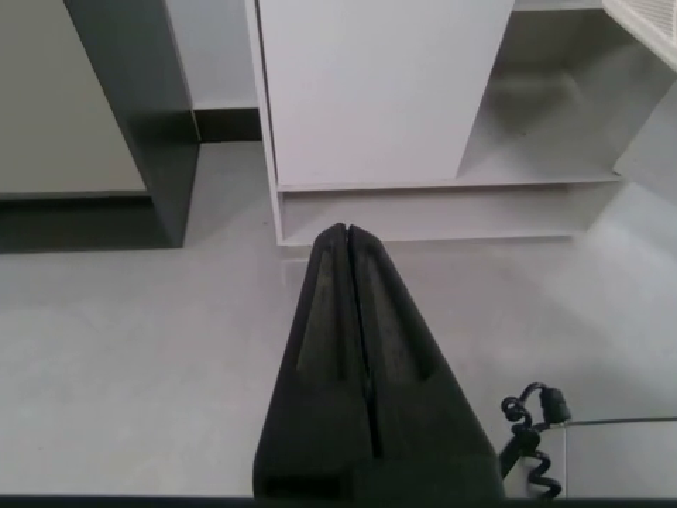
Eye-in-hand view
Check whether the distance from the camera to the point at <521, 343> exceeds 45 cm. Answer: yes
From where this photo was taken, how far away is the point at <38, 455>, in centimetres? Answer: 61.1 cm
what is distance between the point at <38, 455> and the point at <521, 343>
Give it in centimetres. Answer: 73.2 cm
Which of the point at <3, 160> and the point at <136, 227> is at the greater distance from the camera? Answer: the point at <136, 227>
What's the z-distance of the point at <382, 134> from the camera, in centimetres? Answer: 63.0 cm
